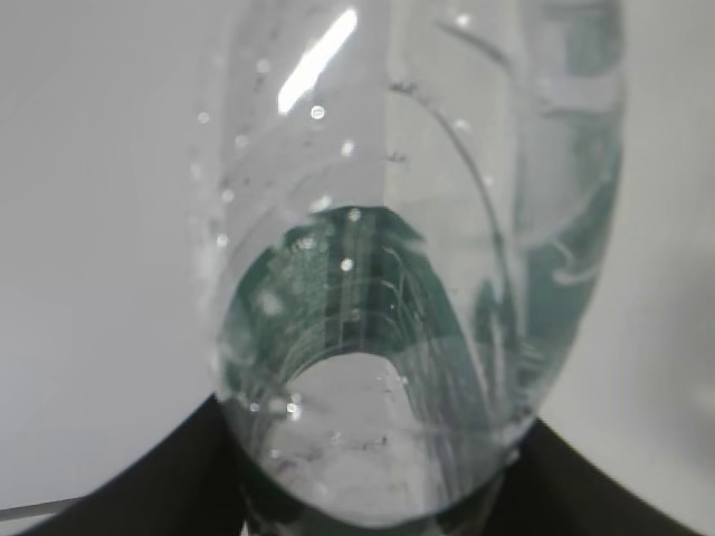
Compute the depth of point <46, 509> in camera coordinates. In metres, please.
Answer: Somewhere near 0.313m.
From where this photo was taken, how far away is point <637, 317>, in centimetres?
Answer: Around 22.4cm.
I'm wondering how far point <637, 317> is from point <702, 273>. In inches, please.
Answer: Estimated: 1.7in.
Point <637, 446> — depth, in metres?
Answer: Looks like 0.238m.
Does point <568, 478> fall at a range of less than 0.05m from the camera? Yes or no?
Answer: No.
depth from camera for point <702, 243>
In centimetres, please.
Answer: Depth: 18.3cm.
